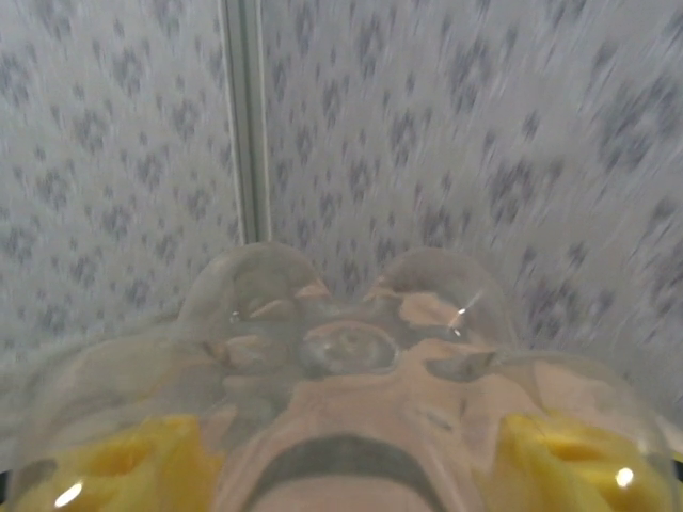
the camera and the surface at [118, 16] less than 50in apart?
yes

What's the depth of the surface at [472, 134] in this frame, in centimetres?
approx. 30.5cm

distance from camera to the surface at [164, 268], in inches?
approx. 26.0in

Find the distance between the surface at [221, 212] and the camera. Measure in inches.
approx. 26.3in

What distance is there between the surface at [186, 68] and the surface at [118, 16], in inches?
approx. 3.5in

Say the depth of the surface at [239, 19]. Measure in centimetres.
approx. 51.6cm

